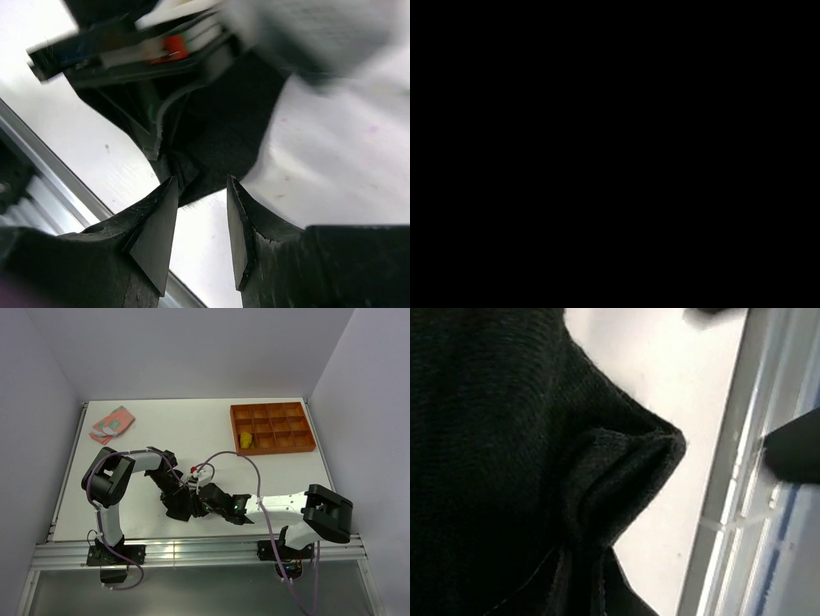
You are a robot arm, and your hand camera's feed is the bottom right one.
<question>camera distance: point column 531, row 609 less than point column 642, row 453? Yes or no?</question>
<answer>Yes</answer>
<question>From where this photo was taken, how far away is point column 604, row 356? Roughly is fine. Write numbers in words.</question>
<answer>Fifteen centimetres</answer>
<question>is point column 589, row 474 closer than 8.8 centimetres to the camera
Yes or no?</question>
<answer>No</answer>
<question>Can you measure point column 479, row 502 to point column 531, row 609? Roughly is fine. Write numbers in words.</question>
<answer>Three centimetres</answer>
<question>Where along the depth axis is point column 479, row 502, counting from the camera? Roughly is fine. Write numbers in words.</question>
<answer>Twelve centimetres</answer>
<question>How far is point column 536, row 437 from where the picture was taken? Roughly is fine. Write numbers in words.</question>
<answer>Twelve centimetres</answer>
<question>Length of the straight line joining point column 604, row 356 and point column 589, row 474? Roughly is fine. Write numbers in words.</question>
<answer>Three centimetres</answer>
